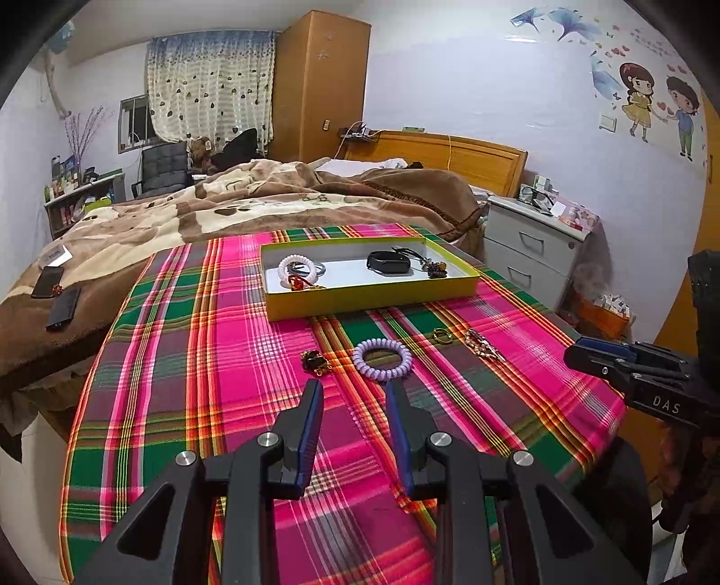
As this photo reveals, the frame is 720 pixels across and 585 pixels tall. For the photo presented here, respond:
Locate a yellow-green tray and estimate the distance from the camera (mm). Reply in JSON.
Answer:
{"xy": [374, 297], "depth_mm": 312}

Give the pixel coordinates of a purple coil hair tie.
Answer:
(383, 360)

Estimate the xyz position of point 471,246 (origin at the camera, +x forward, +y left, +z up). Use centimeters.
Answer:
(99.9, -45.0, 26.8)

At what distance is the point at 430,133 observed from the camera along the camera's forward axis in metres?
1.416

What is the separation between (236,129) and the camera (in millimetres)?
2065

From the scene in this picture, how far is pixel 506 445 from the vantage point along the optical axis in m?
0.176

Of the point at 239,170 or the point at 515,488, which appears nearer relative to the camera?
the point at 515,488

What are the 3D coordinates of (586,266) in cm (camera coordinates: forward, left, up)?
(85.2, -96.6, 20.4)

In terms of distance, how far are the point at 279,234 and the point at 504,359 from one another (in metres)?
0.453

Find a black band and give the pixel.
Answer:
[388, 262]

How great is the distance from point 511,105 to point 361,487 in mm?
1714

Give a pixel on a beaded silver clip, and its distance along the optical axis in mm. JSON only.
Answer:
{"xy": [484, 344], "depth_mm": 281}

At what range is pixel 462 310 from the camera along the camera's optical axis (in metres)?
0.338

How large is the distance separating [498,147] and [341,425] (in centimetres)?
152.0

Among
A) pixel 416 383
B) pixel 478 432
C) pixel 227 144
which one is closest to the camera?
pixel 478 432

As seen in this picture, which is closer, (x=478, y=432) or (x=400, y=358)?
(x=478, y=432)

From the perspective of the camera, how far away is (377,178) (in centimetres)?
112.8

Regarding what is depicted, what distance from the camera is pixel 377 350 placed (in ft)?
0.864

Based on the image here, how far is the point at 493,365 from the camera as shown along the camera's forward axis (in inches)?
10.04

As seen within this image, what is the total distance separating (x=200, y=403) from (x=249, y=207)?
839 mm

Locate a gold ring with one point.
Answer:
[443, 335]

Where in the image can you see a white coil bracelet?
(295, 267)

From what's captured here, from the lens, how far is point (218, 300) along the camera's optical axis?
0.311 metres
